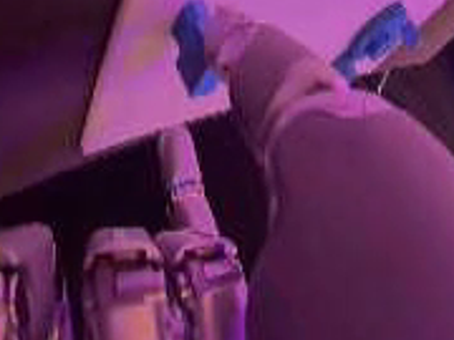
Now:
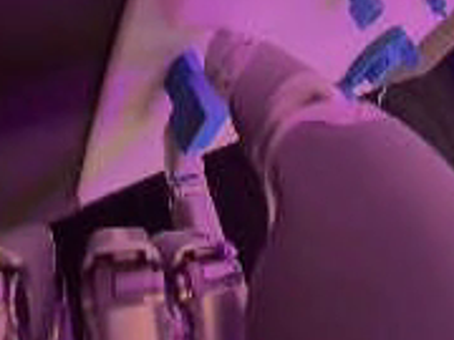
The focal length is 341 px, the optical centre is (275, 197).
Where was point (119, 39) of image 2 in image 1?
out of view
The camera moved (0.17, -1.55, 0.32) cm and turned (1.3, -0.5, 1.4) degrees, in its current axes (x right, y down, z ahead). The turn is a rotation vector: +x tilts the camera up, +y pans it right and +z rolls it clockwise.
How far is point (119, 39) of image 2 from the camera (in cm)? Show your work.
Same point in image 1: out of view, so can't triangulate
Estimated depth ≈ 9.9 cm
